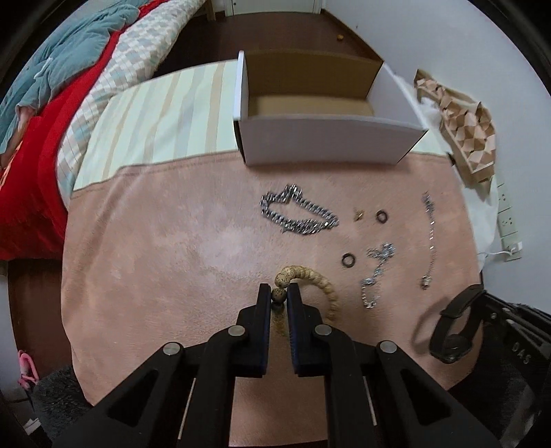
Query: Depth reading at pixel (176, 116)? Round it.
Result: The depth of pixel (176, 116) is 0.25 meters.
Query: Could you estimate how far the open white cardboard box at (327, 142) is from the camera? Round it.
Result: Along the camera's viewing axis, the open white cardboard box at (327, 142) is 0.21 meters out.
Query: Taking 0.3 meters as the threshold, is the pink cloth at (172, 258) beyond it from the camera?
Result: No
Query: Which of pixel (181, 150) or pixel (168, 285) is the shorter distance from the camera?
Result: In this photo, of pixel (181, 150) and pixel (168, 285), the one closer to the camera is pixel (168, 285).
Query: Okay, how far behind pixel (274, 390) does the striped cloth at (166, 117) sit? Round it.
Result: The additional distance from the camera to the striped cloth at (166, 117), beyond pixel (274, 390), is 0.07 meters.
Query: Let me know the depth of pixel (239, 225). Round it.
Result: The camera depth at pixel (239, 225) is 0.22 meters.
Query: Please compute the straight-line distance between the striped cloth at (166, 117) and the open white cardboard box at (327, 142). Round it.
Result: The estimated distance from the open white cardboard box at (327, 142) to the striped cloth at (166, 117) is 0.23 meters.
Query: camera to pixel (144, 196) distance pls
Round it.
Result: The z-distance from the camera to pixel (144, 196) is 0.22 meters.
